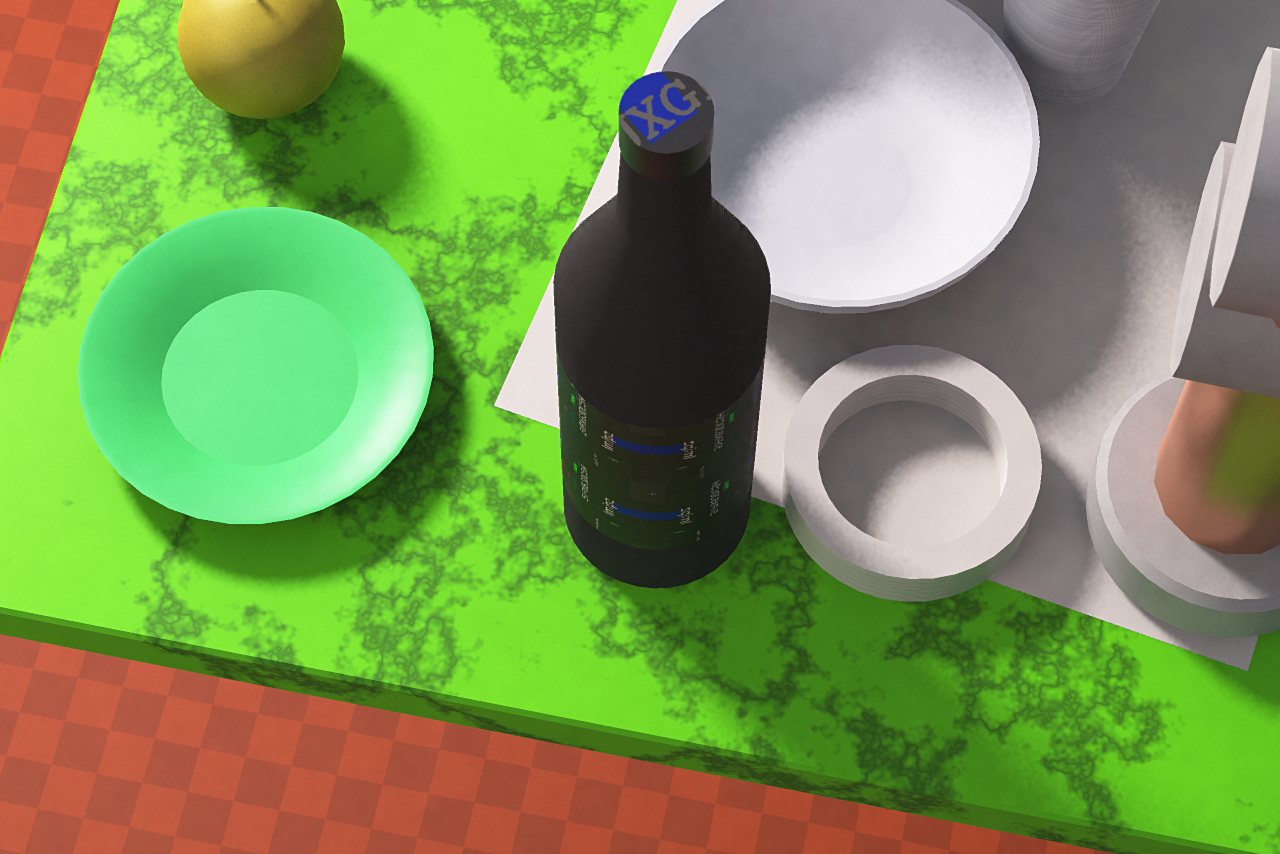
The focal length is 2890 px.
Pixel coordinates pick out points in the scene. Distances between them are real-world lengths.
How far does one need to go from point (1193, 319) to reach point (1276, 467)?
0.115m

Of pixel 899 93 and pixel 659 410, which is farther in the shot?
pixel 899 93

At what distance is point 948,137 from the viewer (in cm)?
123.9

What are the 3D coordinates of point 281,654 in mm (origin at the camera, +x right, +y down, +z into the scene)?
(-142, 90, 1146)

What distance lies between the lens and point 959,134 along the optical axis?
4.058ft

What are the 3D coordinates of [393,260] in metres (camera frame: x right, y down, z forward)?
(-0.103, -0.069, 1.201)

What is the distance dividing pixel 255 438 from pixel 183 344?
5.4 cm

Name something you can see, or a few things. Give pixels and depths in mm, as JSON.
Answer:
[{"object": "plate", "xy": [255, 365], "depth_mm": 1196}, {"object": "bottle", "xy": [660, 352], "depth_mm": 981}]

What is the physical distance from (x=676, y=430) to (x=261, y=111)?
29.3cm

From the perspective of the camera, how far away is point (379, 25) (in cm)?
127.2

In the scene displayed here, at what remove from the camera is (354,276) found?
3.952ft

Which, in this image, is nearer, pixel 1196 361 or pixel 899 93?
pixel 1196 361

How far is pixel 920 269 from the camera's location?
3.960 ft

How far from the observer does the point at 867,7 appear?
1245 millimetres

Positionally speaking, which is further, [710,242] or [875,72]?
[875,72]

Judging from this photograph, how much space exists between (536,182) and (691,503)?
212 mm

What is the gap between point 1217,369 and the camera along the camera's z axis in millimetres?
977

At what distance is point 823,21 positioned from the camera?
4.098ft
